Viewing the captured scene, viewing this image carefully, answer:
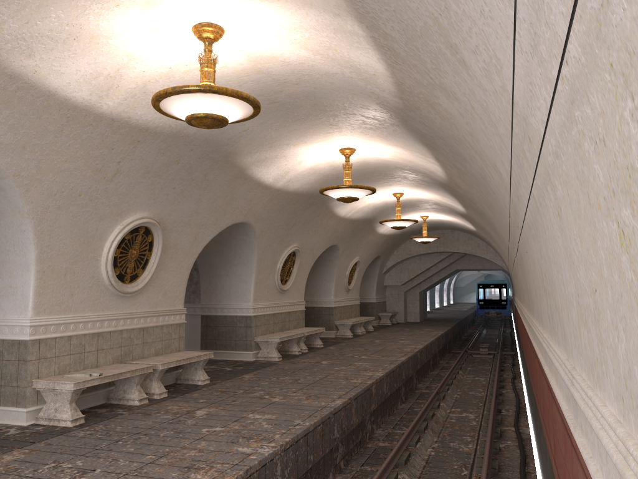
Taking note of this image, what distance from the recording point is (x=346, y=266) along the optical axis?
18.5 m

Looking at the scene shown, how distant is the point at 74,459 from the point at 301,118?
5.15m

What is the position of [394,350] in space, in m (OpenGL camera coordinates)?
(1.90, -2.80, -13.97)

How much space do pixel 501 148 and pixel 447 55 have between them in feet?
2.07

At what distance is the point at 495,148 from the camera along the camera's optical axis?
3.58 meters

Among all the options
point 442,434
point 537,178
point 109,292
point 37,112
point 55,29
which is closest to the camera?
point 537,178

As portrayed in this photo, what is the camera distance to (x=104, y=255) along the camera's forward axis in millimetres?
7512

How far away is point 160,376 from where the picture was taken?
26.4 feet

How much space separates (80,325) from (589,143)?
7262 millimetres

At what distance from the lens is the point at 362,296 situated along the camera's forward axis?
2363 centimetres

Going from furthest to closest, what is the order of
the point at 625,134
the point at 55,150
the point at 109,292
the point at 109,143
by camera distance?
the point at 109,292, the point at 109,143, the point at 55,150, the point at 625,134

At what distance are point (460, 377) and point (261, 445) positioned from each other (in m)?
12.1

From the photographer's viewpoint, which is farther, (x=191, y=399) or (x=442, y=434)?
(x=442, y=434)

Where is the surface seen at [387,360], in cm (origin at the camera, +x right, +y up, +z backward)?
(149, -263, -1203)

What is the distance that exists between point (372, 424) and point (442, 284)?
39.0 meters

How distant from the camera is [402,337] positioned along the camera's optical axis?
17718mm

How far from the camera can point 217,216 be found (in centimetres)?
976

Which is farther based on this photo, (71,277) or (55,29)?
(71,277)

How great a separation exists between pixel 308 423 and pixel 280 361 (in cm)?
554

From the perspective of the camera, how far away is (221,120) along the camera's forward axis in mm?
5076

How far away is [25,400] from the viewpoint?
6411 millimetres

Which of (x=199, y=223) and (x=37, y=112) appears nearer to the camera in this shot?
(x=37, y=112)

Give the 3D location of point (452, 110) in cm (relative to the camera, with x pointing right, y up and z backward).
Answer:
(107, 104, -443)
